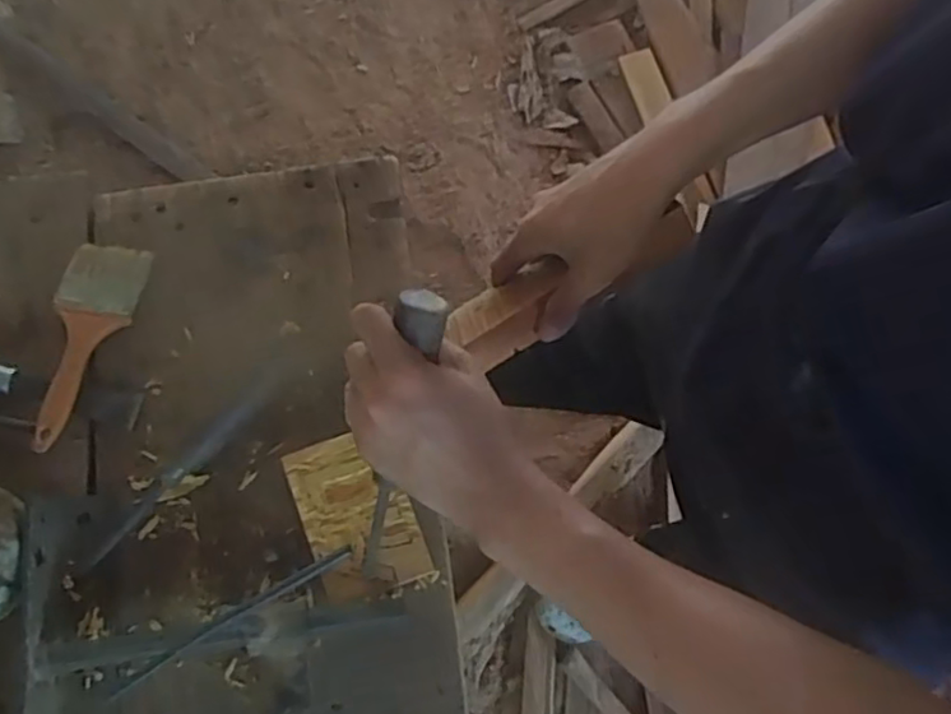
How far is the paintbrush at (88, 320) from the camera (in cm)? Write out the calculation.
Edge pixels: (120, 246), (36, 453)
Actual size parallel to the image plane ~ 18.9 cm
Size in the image = sqrt((120 - 36)**2 + (453 - 246)**2) = 223 px
Focal length ~ 780 px
Distance from the camera = focal length * actual size / size in the image = 780 * 18.9 / 223 = 66.1 cm
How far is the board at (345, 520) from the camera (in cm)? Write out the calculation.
Edge pixels: (338, 435), (393, 590)
Actual size parallel to the image plane ~ 13.0 cm
Size in the image = sqrt((393 - 338)**2 + (590 - 435)**2) = 164 px
Distance from the camera = focal length * actual size / size in the image = 780 * 13.0 / 164 = 61.8 cm
